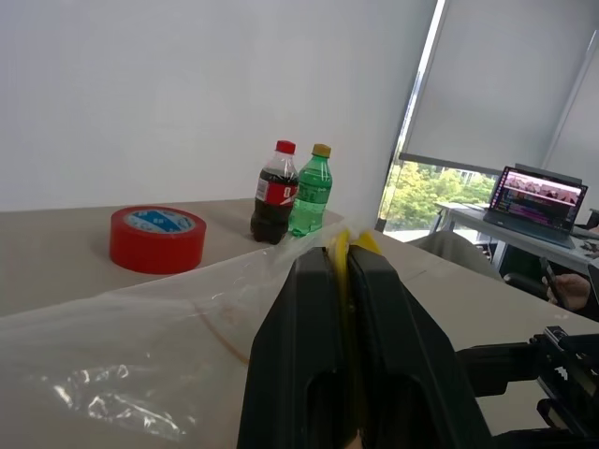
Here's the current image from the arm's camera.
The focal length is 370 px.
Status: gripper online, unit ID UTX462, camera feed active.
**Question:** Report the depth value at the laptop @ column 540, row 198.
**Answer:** The distance between the lens and the laptop @ column 540, row 198 is 130.4 centimetres.

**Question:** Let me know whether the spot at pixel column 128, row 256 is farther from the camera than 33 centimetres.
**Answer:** Yes

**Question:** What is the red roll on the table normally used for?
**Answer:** Sticking or sealing things

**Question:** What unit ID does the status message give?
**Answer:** The unit ID is UTX462.

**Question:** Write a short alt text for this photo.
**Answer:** A dark gripper holds the edge of a clear plastic bag over a table with drinks and tape on it.

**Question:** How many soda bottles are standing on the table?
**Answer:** Two bottles

